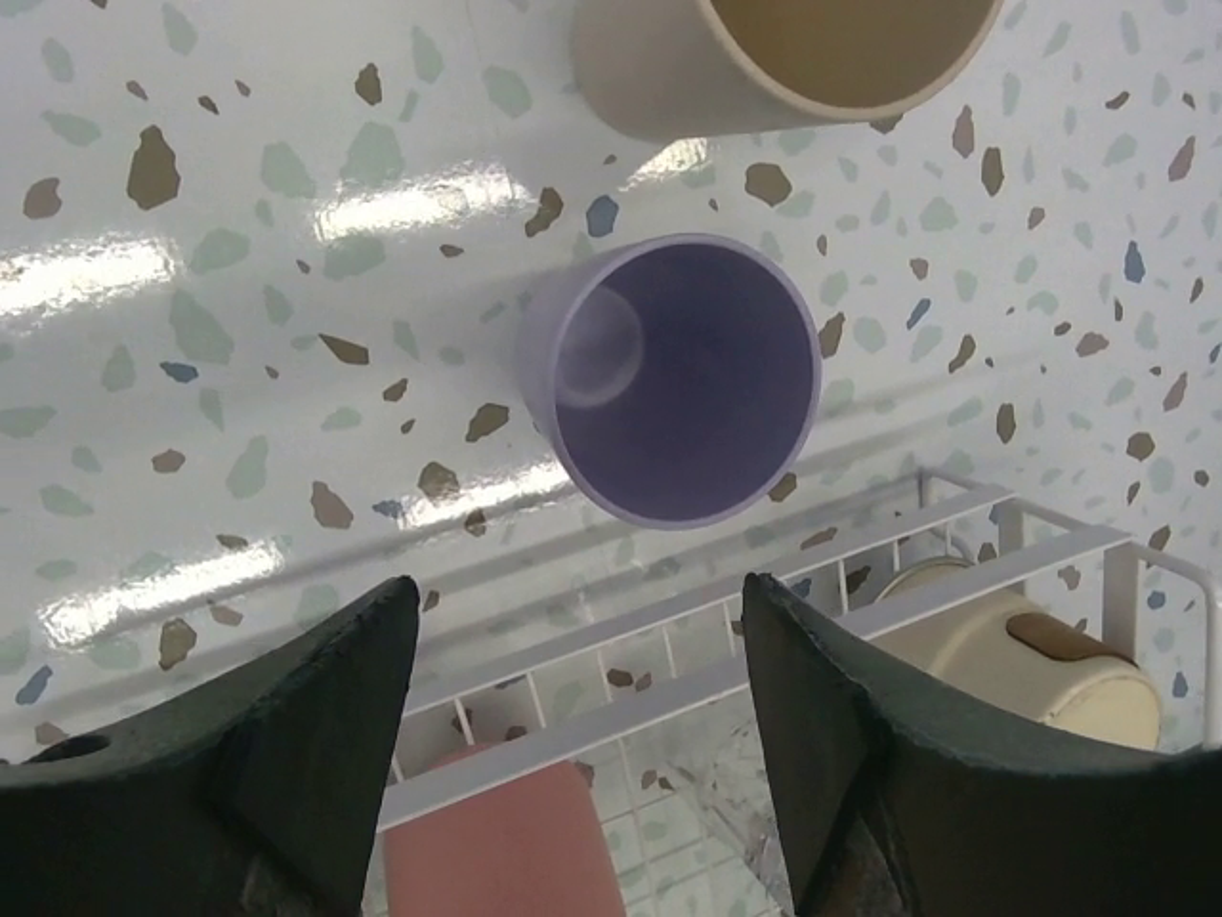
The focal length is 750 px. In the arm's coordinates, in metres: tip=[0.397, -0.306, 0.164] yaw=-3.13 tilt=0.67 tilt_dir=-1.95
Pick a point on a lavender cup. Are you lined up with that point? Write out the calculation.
Lavender cup: at (673, 379)
Where the gripper would land if lowered straight down: (483, 441)
Gap right in the image ~ 0.066 m
Gap up in the image ~ 0.025 m
Image right, in the arm's axes = (cos(yaw), sin(yaw)) = (cos(-3.13), sin(-3.13)) = (-1.000, -0.012)
Image up, in the arm's axes = (-sin(yaw), cos(yaw)) = (0.012, -1.000)
Move = gap right * image right + gap up * image up = 0.066 * (-1.000, -0.012) + 0.025 * (0.012, -1.000) = (-0.066, -0.026) m
New position = tip + move = (0.397, -0.306) + (-0.066, -0.026) = (0.331, -0.332) m
Distance to move = sqrt((-0.066)**2 + (-0.026)**2) = 0.071 m
Lined up (within 0.02 m)? 0.071 >= 0.02, so no
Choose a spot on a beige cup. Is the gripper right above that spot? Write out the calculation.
Beige cup: at (783, 58)
Where the gripper would land if lowered straight down: (483, 441)
Gap right in the image ~ 0.095 m
Gap up in the image ~ 0.131 m
Image right, in the arm's axes = (cos(yaw), sin(yaw)) = (cos(-3.13), sin(-3.13)) = (-1.000, -0.012)
Image up, in the arm's axes = (-sin(yaw), cos(yaw)) = (0.012, -1.000)
Move = gap right * image right + gap up * image up = 0.095 * (-1.000, -0.012) + 0.131 * (0.012, -1.000) = (-0.093, -0.132) m
New position = tip + move = (0.397, -0.306) + (-0.093, -0.132) = (0.304, -0.438) m
Distance to move = sqrt((-0.093)**2 + (-0.132)**2) = 0.161 m
Lined up (within 0.02 m)? 0.161 >= 0.02, so no
